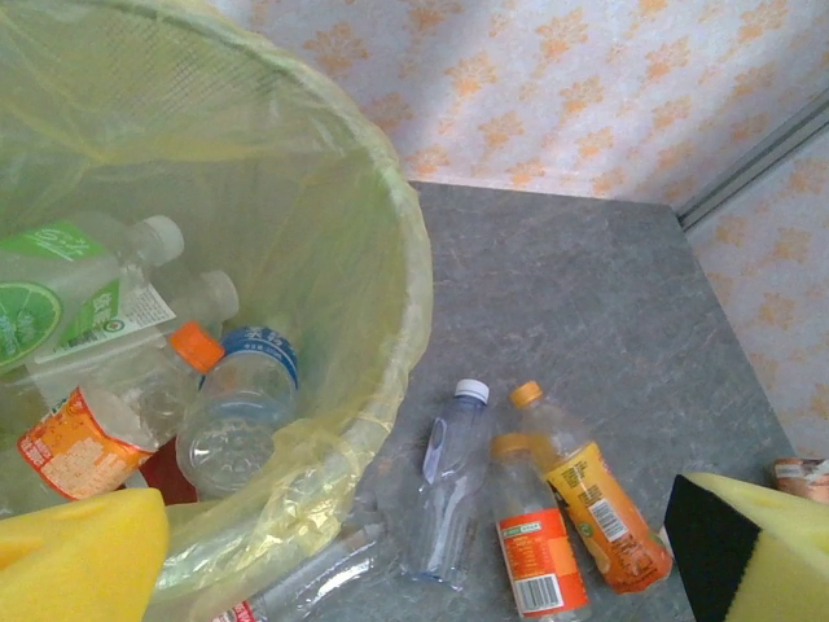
To retreat from the orange-labelled bottle @ (x=631, y=557), should a gripper at the image's centre head right or left in the picture?
left
To lose sight of the orange-label bottle @ (x=545, y=577) as quickly as possible by panning, which way should the camera go, right or left?
left
If the gripper moved sideways into the orange-labelled bottle @ (x=631, y=557), which side of the gripper, right or left, would lead into the contact, as the camera sees it?
right
